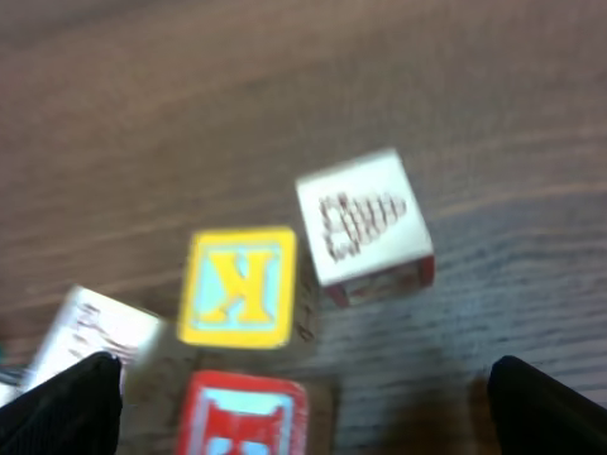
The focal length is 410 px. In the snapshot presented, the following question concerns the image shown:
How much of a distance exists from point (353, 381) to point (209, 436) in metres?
0.044

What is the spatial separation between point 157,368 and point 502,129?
0.133 metres

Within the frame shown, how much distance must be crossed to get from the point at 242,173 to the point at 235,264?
5.8cm

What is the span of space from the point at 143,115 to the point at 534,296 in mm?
169

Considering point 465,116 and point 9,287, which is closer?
point 465,116

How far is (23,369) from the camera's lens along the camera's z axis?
14.8 centimetres

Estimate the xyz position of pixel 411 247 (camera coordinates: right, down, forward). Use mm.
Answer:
(27, 5, 101)

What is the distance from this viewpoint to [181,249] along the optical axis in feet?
0.497

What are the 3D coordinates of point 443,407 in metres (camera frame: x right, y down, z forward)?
(0.038, 0.049, 0.111)

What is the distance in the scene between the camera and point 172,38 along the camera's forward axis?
0.657ft

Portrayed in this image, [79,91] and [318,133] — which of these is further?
[79,91]

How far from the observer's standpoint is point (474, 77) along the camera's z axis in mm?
149

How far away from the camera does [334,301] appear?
0.389 ft

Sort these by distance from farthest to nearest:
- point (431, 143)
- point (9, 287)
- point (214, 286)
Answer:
point (9, 287) > point (431, 143) > point (214, 286)

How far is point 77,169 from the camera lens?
0.181 m

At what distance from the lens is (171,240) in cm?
15.4

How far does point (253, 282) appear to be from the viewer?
10.6 cm
